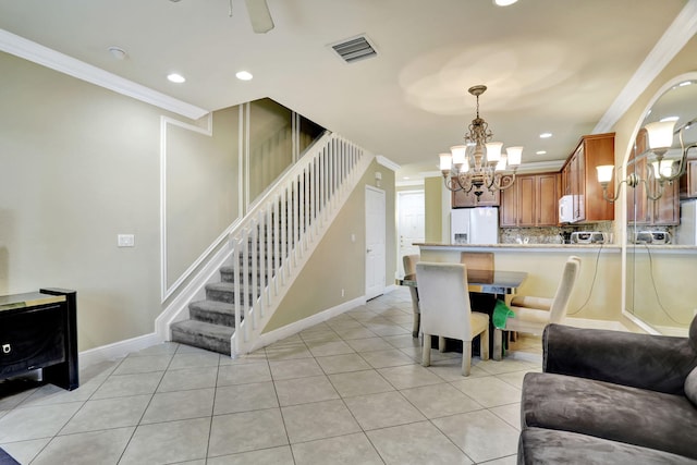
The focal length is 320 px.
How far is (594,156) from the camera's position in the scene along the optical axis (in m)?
4.06

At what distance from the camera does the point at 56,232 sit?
267cm

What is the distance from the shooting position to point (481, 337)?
10.2ft

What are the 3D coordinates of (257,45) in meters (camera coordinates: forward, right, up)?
(2.44, -0.69, 1.43)

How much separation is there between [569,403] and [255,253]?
2712mm

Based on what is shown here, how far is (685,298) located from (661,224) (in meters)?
0.69

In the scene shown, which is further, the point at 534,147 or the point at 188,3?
the point at 534,147

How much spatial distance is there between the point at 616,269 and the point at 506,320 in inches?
79.9

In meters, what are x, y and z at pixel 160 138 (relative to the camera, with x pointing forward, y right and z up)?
(3.40, -2.00, 1.00)

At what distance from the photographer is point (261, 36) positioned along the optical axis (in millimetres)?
2334

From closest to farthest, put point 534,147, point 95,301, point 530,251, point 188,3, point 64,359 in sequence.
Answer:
1. point 188,3
2. point 64,359
3. point 95,301
4. point 530,251
5. point 534,147

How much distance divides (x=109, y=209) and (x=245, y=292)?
1480mm

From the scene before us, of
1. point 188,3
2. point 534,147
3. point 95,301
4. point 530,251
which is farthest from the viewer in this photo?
point 534,147

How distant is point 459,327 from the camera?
2.72 m

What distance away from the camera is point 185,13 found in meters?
2.09

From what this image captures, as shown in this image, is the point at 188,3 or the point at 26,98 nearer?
the point at 188,3

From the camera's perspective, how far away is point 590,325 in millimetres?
4043

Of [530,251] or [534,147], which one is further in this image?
[534,147]

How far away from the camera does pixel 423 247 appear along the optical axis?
500cm

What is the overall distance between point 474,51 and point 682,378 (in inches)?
96.5

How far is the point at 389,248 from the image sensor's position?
21.7 feet

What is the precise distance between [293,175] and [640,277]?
3909 millimetres

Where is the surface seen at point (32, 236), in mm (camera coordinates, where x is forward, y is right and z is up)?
(2535, -2509, -35)
